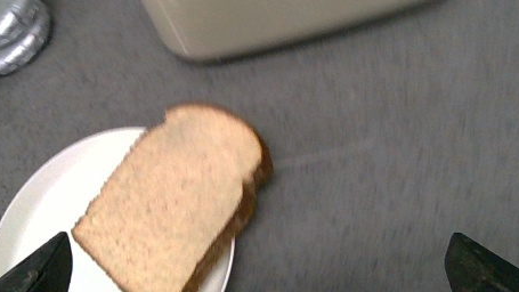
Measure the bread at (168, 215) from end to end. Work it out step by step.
Physical size ≈ 13.3 cm
Edge pixels: (120, 288), (234, 116)
Size in pixels = √((234 − 120)² + (288 − 116)²) = 206 px
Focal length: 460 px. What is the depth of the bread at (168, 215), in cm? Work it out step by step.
Distance from the camera = focal length × physical size ÷ size in pixels = 460 × 13.3 ÷ 206 = 29.7 cm
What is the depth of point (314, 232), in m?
0.29
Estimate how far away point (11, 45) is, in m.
0.45
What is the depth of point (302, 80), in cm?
35.8
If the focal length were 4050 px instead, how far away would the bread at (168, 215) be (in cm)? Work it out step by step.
Distance from the camera = focal length × physical size ÷ size in pixels = 4050 × 13.3 ÷ 206 = 261.5 cm
